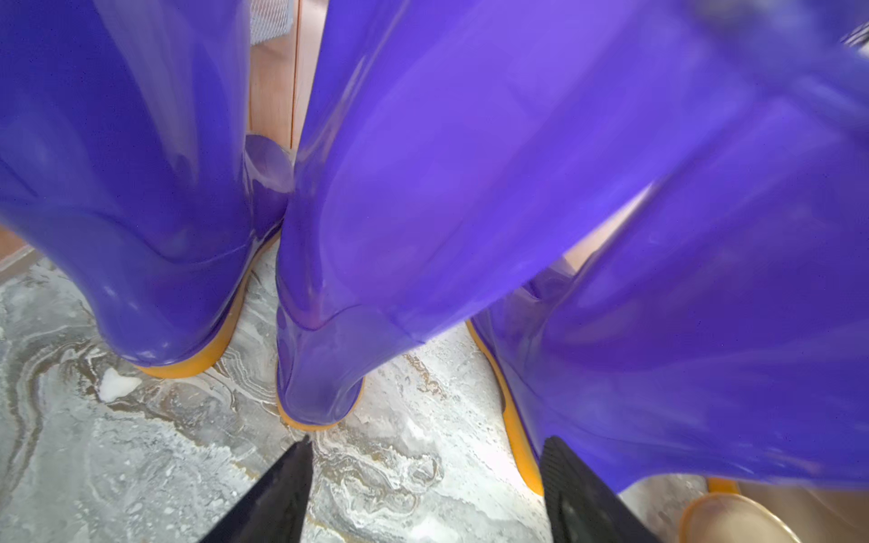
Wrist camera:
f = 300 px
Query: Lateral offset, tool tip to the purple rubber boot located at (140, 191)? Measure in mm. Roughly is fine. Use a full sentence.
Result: In the left-right direction, the purple rubber boot located at (140, 191) is displaced from the claw by 114 mm to the left.
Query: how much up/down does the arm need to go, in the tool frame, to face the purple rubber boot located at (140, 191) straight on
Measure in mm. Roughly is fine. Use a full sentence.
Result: In the tool frame, the up-or-down offset from the tool line to the purple rubber boot located at (140, 191) is 62 mm up.
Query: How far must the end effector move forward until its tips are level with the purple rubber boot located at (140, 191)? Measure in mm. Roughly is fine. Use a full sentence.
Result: Only counting the approach direction, the purple rubber boot located at (140, 191) is forward of the fingertip plane by 60 mm.
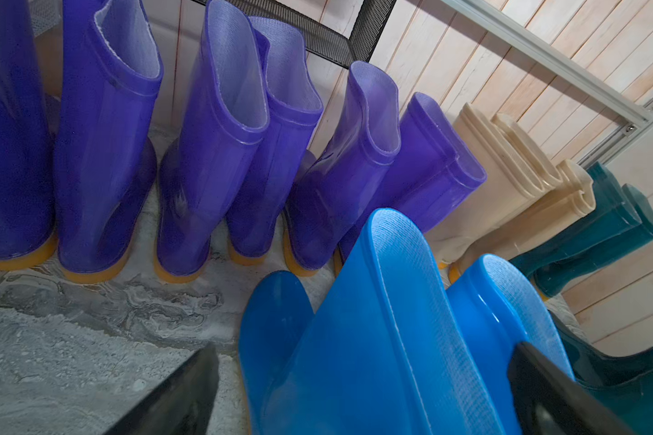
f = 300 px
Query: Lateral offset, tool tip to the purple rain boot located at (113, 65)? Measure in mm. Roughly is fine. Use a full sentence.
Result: In the left-right direction, the purple rain boot located at (113, 65) is displaced from the claw by 155 mm to the left.
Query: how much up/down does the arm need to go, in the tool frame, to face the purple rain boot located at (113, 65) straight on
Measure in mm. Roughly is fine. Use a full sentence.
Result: In the tool frame, the up-or-down offset from the tool line to the purple rain boot located at (113, 65) is 64 mm up.
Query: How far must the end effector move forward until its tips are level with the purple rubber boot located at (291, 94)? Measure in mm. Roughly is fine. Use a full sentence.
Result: Only counting the approach direction, the purple rubber boot located at (291, 94) is forward of the fingertip plane by 208 mm.
